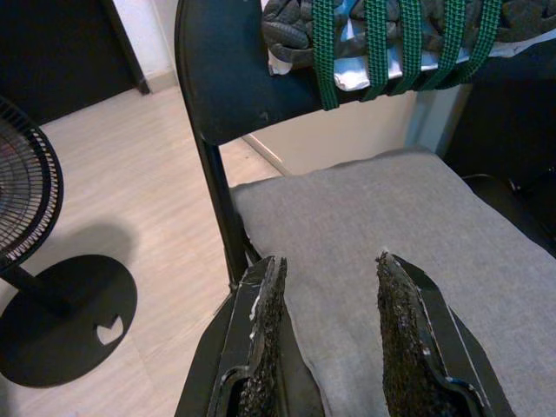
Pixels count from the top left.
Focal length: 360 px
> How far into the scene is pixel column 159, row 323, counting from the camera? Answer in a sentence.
From where the picture was taken, pixel column 159, row 323 is about 0.824 meters away.
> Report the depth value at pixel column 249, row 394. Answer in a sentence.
From the lens, pixel column 249, row 394 is about 0.069 meters away.
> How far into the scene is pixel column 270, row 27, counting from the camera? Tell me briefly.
The camera depth at pixel column 270, row 27 is 0.273 meters.
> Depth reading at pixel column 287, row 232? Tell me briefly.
Pixel column 287, row 232 sits 0.353 meters from the camera.
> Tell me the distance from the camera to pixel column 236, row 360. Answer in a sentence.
Seen from the camera, pixel column 236, row 360 lies at a depth of 0.069 meters.
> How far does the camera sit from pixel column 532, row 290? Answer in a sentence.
The distance from the camera to pixel column 532, row 290 is 0.286 meters.
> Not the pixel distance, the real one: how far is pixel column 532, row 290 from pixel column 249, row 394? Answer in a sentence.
As the crow flies, pixel column 532, row 290 to pixel column 249, row 394 is 0.302 meters.
